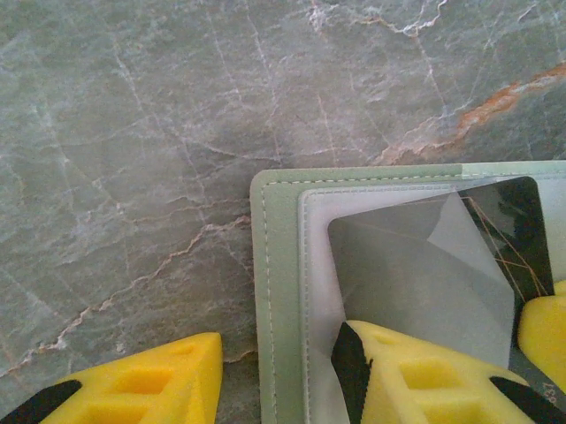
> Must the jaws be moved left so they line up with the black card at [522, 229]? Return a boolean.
False
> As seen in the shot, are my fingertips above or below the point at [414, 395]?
The fingertips appear above the point at [414, 395] in the shot.
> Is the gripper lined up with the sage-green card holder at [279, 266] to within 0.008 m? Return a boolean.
False
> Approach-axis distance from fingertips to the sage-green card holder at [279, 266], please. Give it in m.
0.007 m more.
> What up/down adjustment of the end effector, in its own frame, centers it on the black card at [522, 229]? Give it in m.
The gripper should go 0.029 m up.
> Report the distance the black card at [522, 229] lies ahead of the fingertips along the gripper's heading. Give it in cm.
Still 1.1 cm.
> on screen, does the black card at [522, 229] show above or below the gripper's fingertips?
The black card at [522, 229] appears above the gripper's fingertips in the picture.
